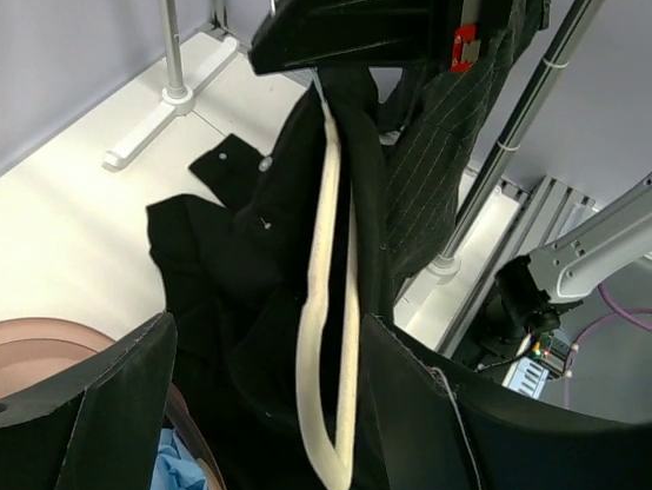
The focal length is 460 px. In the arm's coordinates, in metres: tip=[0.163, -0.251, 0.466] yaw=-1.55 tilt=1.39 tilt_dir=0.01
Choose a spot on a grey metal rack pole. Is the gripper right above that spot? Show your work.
Grey metal rack pole: pixel (561, 53)
Going straight down, the gripper lands at: (250, 468)
Error right in the image ≈ 0.247 m
Error up in the image ≈ 0.289 m
Image right, in the arm's axes = (cos(yaw), sin(yaw)) = (cos(-1.55), sin(-1.55)) = (0.021, -1.000)
Image up, in the arm's axes = (-sin(yaw), cos(yaw)) = (1.000, 0.021)
Move = error right * image right + error up * image up = 0.247 * (0.021, -1.000) + 0.289 * (1.000, 0.021) = (0.294, -0.241) m
New position = tip + move = (0.163, -0.251) + (0.294, -0.241) = (0.457, -0.492) m
Distance to move = sqrt(0.294^2 + (-0.241)^2) = 0.380 m
Lined up (within 0.02 m)? 0.380 >= 0.02, so no
